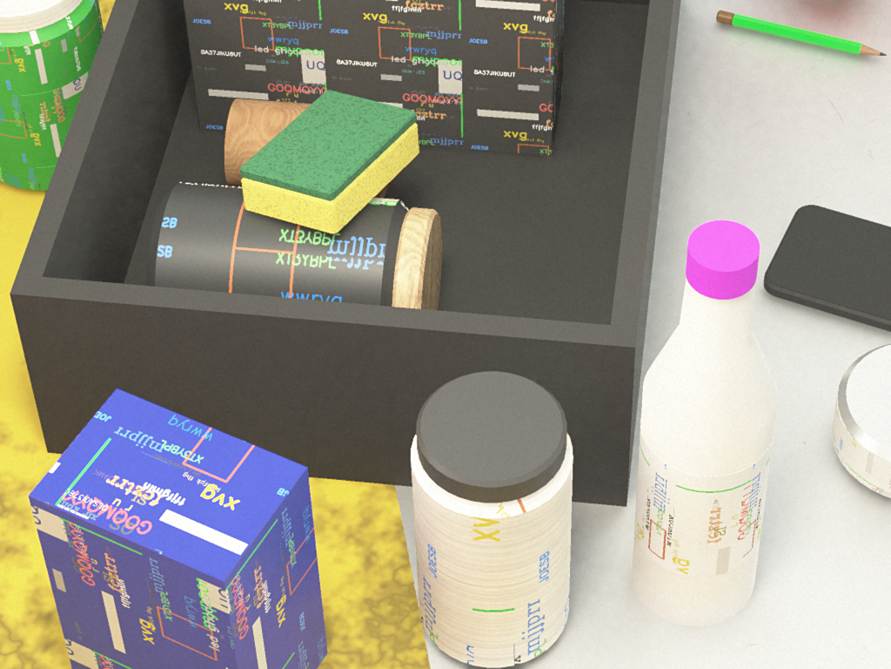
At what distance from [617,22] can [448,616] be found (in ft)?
1.562

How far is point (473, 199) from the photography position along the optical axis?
131.0cm

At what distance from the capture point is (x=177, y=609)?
1002 mm

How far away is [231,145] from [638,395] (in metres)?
0.270

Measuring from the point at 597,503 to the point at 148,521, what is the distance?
27.1 cm

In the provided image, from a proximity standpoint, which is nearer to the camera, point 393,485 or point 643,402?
point 643,402

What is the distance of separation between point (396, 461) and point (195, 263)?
0.143 m

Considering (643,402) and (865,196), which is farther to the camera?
(865,196)

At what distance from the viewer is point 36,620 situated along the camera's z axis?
112.7 cm

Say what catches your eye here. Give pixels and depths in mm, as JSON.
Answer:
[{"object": "box", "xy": [179, 547], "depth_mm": 976}, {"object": "pencil", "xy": [795, 34], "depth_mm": 1395}]

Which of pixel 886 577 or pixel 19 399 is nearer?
pixel 886 577

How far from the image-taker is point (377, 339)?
3.595ft

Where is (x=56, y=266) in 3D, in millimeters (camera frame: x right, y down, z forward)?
(-191, -33, 1139)

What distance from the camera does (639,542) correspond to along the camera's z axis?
109.9 cm

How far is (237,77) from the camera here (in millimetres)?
1321

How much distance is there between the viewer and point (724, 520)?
1.054 m

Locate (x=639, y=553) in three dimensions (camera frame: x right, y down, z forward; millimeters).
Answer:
(93, 104, 1103)

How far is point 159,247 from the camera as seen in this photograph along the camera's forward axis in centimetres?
117.5
